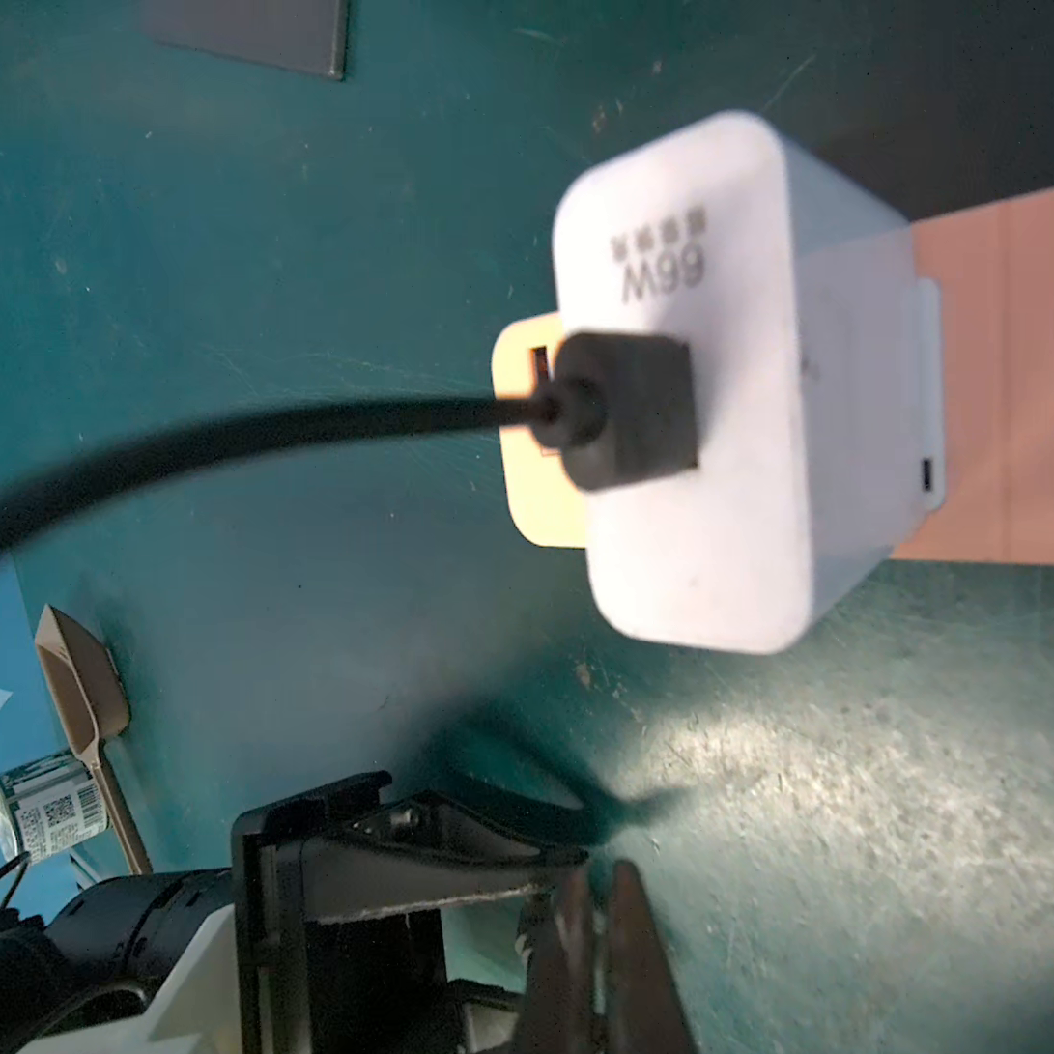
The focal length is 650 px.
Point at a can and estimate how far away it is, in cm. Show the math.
Pixel: (47, 811)
Endpoints: (30, 762), (60, 851)
Apparent size = √((60 - 30)² + (851 - 762)²) = 94 px
Real size ≈ 7.1 cm
Depth = focal length × real size / apparent size = 650 × 7.1 / 94 = 49.1 cm
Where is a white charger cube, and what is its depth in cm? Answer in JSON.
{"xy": [717, 243], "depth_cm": 6.5}
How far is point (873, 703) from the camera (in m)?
0.14
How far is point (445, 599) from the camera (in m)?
0.23
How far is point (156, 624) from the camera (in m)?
0.40
